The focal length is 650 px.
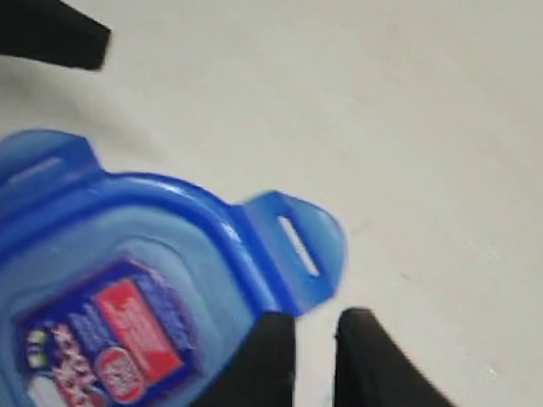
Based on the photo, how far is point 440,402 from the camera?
8.2 cm

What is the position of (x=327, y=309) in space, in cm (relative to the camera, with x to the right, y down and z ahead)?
(2.9, 5.6, 34.4)

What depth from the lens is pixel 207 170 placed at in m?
0.362

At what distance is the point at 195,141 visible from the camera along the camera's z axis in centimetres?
36.6

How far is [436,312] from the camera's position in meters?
0.350

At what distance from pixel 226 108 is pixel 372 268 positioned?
122 millimetres

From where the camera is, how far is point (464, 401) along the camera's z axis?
337 millimetres

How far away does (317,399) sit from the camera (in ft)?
1.087

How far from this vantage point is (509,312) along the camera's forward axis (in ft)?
1.161

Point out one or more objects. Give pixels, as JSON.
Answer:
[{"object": "lid", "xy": [72, 338]}]

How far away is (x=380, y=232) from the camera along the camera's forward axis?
0.360m

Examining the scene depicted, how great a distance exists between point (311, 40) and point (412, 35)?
63 mm

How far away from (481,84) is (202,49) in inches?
6.64

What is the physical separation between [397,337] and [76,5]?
26.0 centimetres

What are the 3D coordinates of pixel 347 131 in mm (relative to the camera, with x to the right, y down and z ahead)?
(44, -41, 376)
